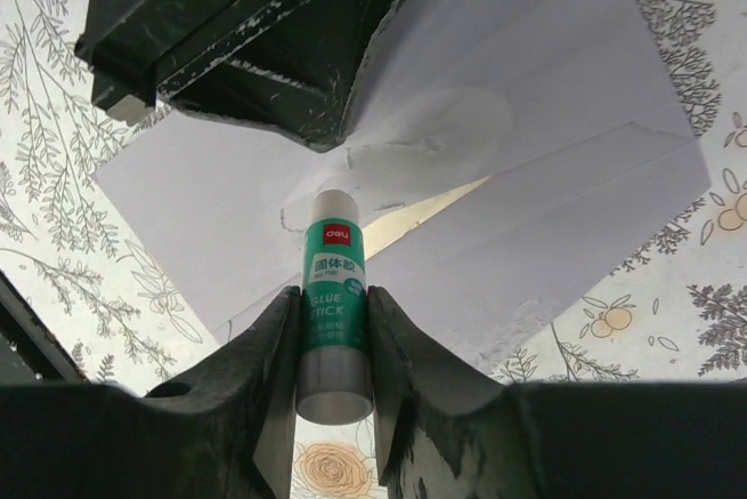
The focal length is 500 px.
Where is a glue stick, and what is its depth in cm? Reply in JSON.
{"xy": [334, 394], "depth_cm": 11.6}
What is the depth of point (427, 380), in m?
0.08
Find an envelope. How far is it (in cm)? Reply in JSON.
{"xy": [516, 91], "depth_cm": 17.5}
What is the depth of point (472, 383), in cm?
7.6
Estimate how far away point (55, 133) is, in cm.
22.9
